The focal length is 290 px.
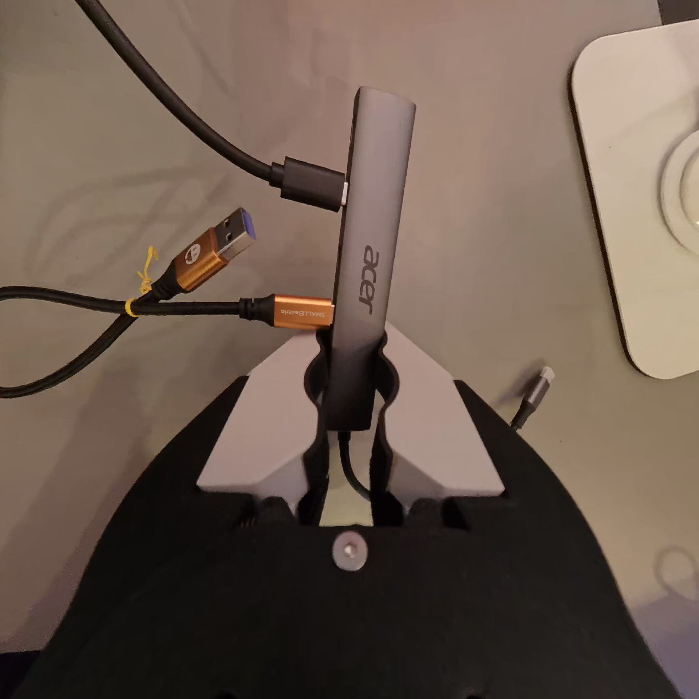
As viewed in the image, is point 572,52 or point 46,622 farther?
point 572,52

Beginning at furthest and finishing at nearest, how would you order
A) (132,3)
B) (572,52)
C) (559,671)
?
1. (572,52)
2. (132,3)
3. (559,671)

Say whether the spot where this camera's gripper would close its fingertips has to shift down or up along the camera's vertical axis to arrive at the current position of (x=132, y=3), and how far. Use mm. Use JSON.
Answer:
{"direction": "up", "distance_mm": 173}

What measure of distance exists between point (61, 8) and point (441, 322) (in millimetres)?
270

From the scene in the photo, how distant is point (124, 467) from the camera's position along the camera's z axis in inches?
6.59

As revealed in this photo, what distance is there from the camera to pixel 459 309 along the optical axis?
0.615 ft

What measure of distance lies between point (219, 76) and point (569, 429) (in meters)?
0.307

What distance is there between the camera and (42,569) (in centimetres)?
16.4

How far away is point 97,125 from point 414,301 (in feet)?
0.665

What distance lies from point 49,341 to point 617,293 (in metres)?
0.345

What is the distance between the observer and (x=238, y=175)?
17.0 centimetres

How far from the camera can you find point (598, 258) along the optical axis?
0.197 m

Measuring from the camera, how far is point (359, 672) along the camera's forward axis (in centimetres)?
3.8

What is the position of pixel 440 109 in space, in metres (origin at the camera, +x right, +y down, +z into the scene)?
(0.056, -0.148, 0.182)

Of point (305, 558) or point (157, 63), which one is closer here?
point (305, 558)

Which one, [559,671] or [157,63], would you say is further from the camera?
[157,63]

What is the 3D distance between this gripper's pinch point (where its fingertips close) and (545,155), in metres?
0.173

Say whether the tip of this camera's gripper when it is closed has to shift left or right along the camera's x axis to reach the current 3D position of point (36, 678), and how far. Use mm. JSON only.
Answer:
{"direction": "left", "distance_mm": 43}

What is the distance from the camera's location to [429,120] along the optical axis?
181 mm

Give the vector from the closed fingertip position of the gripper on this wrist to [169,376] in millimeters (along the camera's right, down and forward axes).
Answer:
(-104, 31, 17)

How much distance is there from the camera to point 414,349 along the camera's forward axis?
0.108 metres

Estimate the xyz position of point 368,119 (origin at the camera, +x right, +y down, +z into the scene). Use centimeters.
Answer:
(0.6, -7.6, 9.7)

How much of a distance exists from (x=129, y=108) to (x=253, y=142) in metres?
0.068

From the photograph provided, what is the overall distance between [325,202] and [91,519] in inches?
8.34

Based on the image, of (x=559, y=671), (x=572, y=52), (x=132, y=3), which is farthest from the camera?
(x=572, y=52)

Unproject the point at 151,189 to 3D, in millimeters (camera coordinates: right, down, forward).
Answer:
(-111, -90, 165)

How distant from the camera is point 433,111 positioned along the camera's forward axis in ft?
0.594
